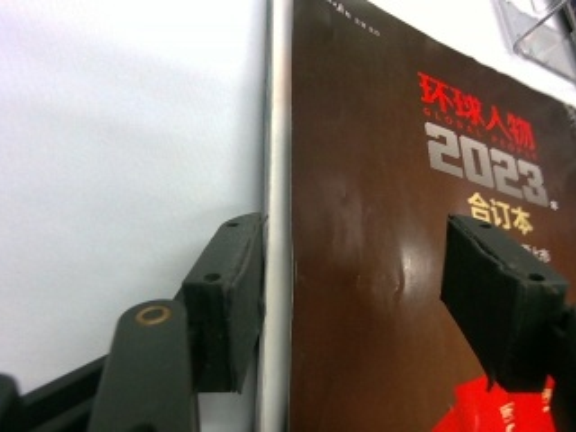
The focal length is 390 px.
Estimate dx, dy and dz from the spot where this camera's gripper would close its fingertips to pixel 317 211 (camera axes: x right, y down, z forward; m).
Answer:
(-0.011, -0.009, 0.006)

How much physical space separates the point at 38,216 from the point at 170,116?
0.043m

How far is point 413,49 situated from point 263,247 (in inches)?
5.03

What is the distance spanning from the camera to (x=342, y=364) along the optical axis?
0.104 m

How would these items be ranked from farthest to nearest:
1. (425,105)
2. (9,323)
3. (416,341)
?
(425,105), (416,341), (9,323)

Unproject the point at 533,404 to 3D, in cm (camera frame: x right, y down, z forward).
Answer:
(8.3, 6.4, 12.5)

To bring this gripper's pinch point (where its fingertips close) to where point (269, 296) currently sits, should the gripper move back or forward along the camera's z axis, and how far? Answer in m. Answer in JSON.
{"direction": "back", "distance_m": 0.019}

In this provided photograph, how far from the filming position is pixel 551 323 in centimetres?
6.3

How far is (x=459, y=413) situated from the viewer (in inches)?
4.50

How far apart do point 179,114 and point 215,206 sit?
2.9 cm

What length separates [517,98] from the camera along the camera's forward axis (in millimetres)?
201

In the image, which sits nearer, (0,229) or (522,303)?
(522,303)

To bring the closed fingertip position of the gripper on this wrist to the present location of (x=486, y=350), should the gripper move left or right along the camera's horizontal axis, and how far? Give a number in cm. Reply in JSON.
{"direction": "right", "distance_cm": 1.9}

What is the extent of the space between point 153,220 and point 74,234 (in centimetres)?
1.7

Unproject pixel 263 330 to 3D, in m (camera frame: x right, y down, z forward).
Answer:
(-0.005, 0.026, 0.090)

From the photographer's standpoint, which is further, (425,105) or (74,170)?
(425,105)

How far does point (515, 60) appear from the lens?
0.734 ft

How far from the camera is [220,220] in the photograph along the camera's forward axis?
0.111 meters

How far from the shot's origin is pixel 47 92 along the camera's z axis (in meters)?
0.103

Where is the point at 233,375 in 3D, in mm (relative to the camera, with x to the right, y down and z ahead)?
(-9, 27, 68)

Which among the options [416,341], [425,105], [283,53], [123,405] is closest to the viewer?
[123,405]

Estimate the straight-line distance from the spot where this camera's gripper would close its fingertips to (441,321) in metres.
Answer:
0.043

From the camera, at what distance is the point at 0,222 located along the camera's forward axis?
0.291 feet

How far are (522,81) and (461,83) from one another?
6.2cm

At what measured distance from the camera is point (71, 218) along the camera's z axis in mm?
95

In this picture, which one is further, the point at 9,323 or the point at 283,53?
the point at 283,53

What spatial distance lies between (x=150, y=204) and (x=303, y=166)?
45mm
